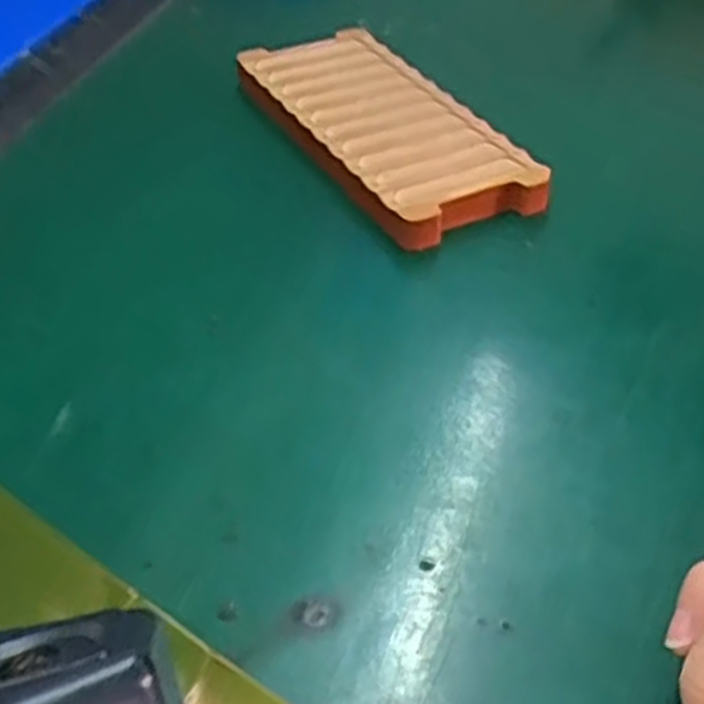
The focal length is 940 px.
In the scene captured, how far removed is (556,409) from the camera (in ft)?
1.032

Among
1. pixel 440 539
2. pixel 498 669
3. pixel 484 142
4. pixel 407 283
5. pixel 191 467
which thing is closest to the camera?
pixel 498 669

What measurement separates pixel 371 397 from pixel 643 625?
11.8 centimetres

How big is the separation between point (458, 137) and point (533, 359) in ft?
0.450

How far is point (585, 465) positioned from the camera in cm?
29.5

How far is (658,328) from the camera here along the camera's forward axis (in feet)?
1.127

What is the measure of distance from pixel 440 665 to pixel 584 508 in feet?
0.231

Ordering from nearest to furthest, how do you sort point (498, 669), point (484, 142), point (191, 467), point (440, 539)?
point (498, 669)
point (440, 539)
point (191, 467)
point (484, 142)

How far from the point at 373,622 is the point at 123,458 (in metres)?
0.102

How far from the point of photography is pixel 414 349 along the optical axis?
341 millimetres

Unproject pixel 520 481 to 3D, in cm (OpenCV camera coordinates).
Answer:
(5.3, 4.0, 28.9)

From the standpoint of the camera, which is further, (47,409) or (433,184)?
(433,184)

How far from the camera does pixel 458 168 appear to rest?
40.6 centimetres

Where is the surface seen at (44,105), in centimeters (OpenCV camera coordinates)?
(-15.6, -12.5, 49.4)

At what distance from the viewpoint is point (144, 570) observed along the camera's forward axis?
26.8cm

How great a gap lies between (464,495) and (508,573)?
0.030 meters

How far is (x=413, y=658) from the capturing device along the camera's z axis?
0.242 metres

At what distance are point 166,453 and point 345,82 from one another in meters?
0.240

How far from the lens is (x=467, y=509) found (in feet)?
0.916

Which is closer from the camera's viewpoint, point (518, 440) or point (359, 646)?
point (359, 646)

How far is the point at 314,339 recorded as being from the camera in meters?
0.351

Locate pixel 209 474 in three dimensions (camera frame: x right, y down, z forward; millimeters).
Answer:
(-45, 39, 298)

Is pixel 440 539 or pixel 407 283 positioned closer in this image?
pixel 440 539
